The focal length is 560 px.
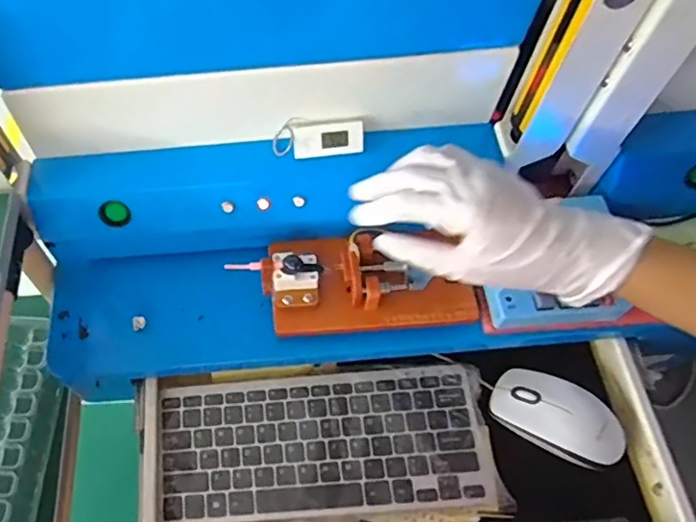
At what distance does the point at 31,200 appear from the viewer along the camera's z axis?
425 millimetres

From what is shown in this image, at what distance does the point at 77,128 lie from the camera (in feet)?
1.388

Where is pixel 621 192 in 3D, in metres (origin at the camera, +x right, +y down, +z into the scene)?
(0.213, -0.053, 0.506)

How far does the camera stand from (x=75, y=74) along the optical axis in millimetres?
384

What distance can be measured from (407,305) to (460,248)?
0.351ft

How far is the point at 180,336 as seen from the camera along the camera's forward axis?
0.471 m

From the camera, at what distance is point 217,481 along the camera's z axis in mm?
461

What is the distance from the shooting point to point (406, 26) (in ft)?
1.431

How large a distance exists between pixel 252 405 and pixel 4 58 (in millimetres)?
336

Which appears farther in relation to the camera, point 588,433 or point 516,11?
point 588,433

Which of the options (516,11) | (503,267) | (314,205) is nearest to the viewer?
(503,267)

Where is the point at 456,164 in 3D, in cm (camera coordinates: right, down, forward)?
(6.6, -6.1, 38.5)

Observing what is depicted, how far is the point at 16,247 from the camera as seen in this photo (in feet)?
1.350

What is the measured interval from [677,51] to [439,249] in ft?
0.621

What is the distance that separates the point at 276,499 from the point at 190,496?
7.3 centimetres

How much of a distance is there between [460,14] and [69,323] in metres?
0.395

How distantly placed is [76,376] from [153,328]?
8.0 cm

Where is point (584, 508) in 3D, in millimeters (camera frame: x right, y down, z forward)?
(191, 208, 503)

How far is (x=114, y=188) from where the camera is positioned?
1.438 feet

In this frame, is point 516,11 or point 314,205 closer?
point 516,11

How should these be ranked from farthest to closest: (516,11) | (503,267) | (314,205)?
(314,205)
(516,11)
(503,267)

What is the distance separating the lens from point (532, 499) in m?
0.503

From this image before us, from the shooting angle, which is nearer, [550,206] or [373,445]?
[550,206]
